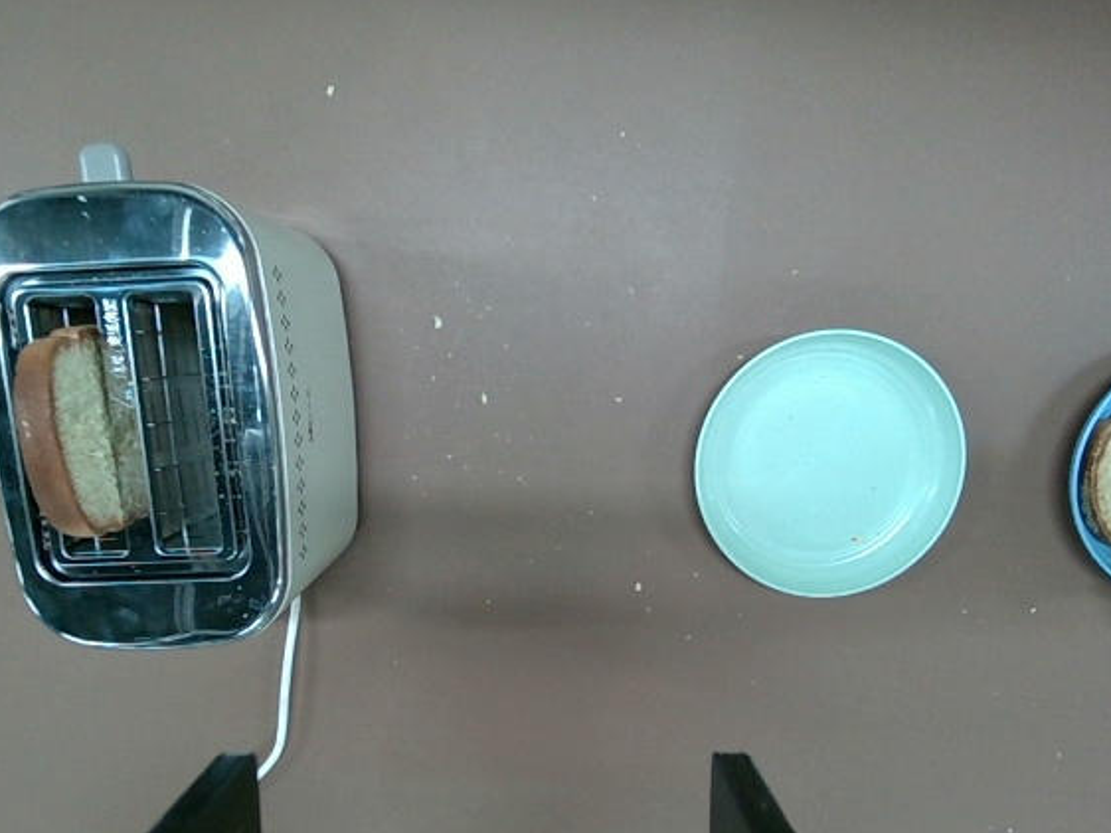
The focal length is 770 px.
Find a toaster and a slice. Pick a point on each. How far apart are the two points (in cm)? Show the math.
Toaster: at (210, 301), depth ~ 38.9 cm
Slice: at (76, 430), depth ~ 37.0 cm
Difference across the image ~ 8.8 cm
Depth difference = 38.9 - 37.0 = 1.9 cm
Distance = sqrt(difference across the image**2 + depth difference**2) = sqrt(8.8**2 + 1.9**2) = 9.0 cm
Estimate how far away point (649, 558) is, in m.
0.598
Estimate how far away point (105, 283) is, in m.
0.387
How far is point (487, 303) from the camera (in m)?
0.566
